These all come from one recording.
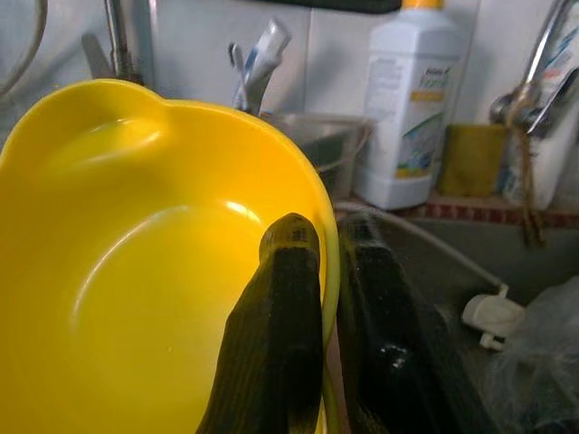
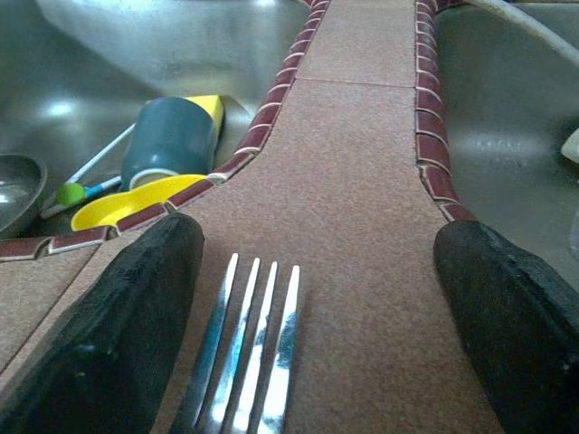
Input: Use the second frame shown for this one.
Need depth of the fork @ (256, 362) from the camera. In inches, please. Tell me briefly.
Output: Roughly 3.4 inches from the viewpoint.
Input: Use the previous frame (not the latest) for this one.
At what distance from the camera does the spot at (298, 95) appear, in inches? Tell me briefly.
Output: Maybe 18.0 inches.
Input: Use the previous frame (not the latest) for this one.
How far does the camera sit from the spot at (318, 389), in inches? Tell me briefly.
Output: 2.5 inches, roughly.
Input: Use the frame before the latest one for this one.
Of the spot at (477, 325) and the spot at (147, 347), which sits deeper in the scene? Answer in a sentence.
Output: The spot at (477, 325), it's more distant.
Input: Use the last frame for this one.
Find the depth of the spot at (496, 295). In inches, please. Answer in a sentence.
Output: The depth is 2.9 inches.
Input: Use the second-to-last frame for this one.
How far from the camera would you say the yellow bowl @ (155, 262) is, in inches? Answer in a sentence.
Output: Its depth is about 5.9 inches.
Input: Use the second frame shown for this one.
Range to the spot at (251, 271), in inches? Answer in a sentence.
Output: It's roughly 4.2 inches from the lens.
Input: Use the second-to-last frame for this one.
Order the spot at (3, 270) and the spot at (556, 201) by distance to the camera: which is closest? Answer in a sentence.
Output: The spot at (3, 270) is in front.
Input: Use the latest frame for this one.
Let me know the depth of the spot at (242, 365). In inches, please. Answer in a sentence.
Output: It's about 3.5 inches away.
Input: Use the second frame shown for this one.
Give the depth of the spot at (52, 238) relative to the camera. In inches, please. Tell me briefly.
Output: Estimated at 4.8 inches.
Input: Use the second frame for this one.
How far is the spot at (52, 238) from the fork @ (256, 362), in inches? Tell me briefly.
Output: Around 3.3 inches, point to point.
